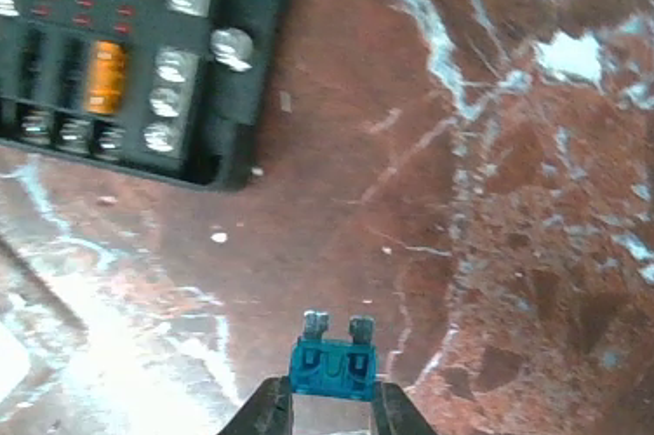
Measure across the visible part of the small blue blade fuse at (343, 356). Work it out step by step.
Real size ≈ 1.7 cm
Edge pixels: (294, 351), (376, 360)
Apparent size = √((376 - 294)² + (360 - 351)²) = 82 px
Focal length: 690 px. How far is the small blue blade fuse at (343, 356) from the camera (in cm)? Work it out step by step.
Depth = focal length × real size / apparent size = 690 × 1.7 / 82 = 14.3 cm
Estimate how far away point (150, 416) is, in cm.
23.5
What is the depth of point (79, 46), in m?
0.20
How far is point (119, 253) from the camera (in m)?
0.23
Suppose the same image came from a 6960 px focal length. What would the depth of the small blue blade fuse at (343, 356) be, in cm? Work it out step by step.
Depth = focal length × real size / apparent size = 6960 × 1.7 / 82 = 144.3 cm
